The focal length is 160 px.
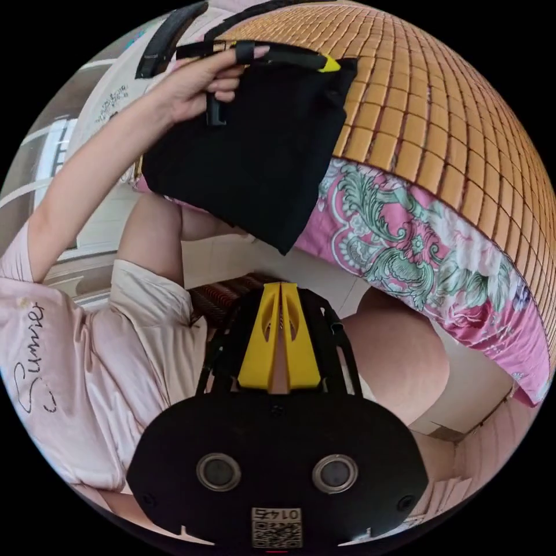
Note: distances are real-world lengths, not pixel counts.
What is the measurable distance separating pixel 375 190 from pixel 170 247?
34.4 centimetres

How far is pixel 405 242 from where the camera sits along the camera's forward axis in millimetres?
107

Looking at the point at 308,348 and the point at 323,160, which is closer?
the point at 308,348

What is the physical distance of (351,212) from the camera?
12.4 centimetres

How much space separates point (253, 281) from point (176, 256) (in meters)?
0.30

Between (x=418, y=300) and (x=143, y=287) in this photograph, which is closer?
(x=418, y=300)

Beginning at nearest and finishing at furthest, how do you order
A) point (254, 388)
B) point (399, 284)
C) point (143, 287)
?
point (254, 388)
point (399, 284)
point (143, 287)

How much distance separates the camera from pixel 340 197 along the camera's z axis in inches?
4.90

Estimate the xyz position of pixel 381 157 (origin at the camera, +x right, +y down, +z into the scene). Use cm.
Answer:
(8.4, -10.4, 9.3)

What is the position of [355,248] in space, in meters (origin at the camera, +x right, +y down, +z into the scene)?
(0.069, -0.032, 0.137)

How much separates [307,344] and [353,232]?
0.11 m

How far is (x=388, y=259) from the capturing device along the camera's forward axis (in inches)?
4.77

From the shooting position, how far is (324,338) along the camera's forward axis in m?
0.07

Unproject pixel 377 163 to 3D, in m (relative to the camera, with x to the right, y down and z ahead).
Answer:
(0.080, -0.098, 0.097)

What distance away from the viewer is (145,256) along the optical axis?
0.23m

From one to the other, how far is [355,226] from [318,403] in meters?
0.13

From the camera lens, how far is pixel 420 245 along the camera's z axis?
0.325ft

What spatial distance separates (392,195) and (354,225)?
43 mm

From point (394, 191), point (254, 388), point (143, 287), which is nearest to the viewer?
point (254, 388)

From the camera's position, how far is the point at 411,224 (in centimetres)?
9.9

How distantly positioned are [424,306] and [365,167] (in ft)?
0.46

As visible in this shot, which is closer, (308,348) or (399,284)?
(308,348)

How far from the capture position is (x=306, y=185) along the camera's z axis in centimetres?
13.1
